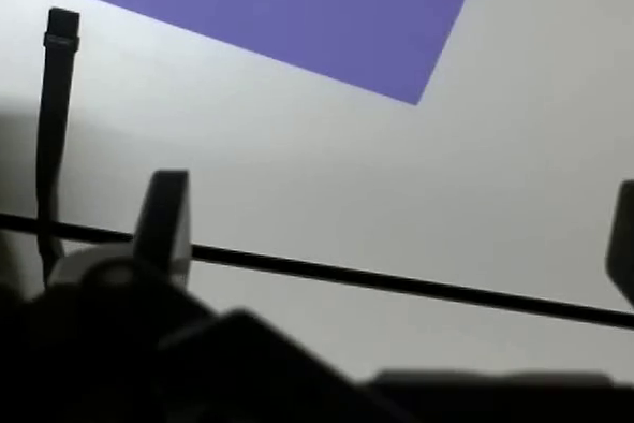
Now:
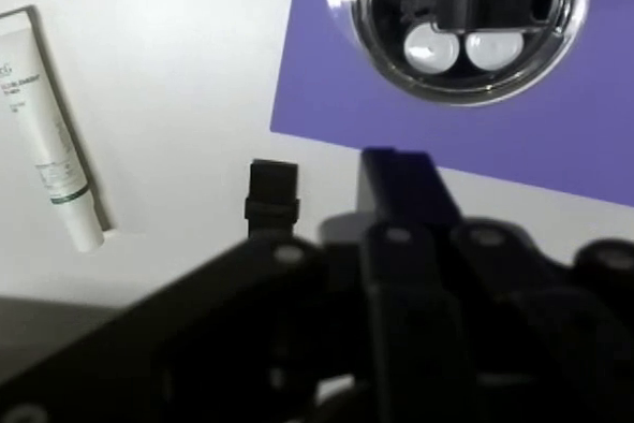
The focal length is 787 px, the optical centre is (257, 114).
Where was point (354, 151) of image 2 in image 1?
[117, 8]
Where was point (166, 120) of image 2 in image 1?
out of view
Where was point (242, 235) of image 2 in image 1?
[41, 58]
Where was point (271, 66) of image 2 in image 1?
out of view
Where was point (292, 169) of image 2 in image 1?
[75, 15]
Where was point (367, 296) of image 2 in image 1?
on the gripper
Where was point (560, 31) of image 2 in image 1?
out of view
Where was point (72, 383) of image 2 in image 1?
on the gripper
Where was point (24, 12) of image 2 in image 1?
out of view
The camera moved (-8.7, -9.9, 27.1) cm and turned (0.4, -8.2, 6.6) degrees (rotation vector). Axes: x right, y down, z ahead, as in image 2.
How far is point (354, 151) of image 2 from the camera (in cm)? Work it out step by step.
Same point in image 1: (117, 8)
Lens distortion: small
With the camera's turn undone = (117, 8) rotated by (-0.4, 8.2, -6.6) degrees = (220, 25)
Shift in x = 220 − 354 = -134 px
Pixels from centre = 220 − 257 = -37 px
Depth = (focal length × move right − pixels from centre × move ahead) / shift = (787 × (-8.7) − (-37) × 27.1) / (-134) = (-6846.9 − (-1002.7)) / (-134) = -5844.2 / (-134) = 43.6 cm
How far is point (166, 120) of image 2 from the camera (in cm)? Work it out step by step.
Same point in image 1: out of view, so can't triangulate
Depth by eye ≈ 43.7 cm
